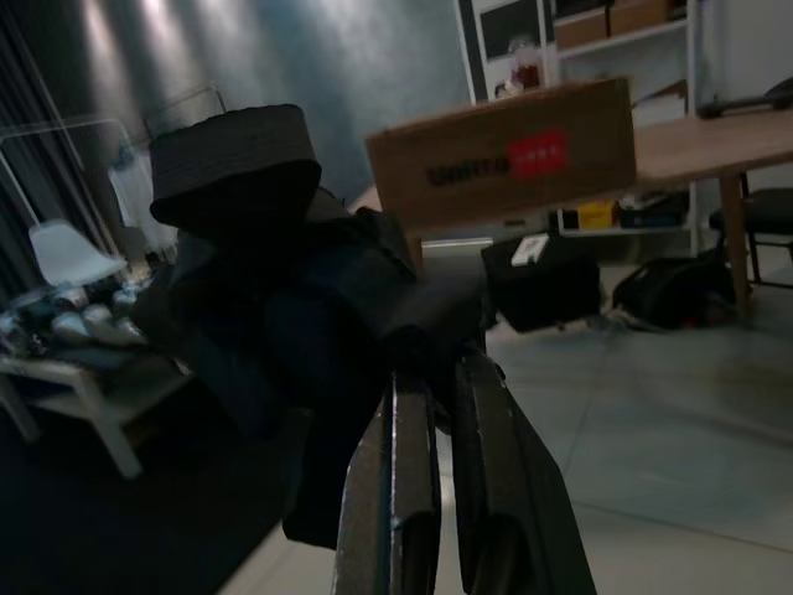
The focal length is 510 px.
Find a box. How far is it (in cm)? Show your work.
Location: (540, 149)
Opposite edges: (379, 190), (633, 128)
Apparent size = √((633 − 379)² + (190 − 128)²) = 261 px
Real size ≈ 46.0 cm
Distance from the camera = focal length × real size ÷ apparent size = 510 × 46.0 ÷ 261 = 89.9 cm
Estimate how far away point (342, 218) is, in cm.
14.5
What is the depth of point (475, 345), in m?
0.112
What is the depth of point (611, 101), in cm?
86.2
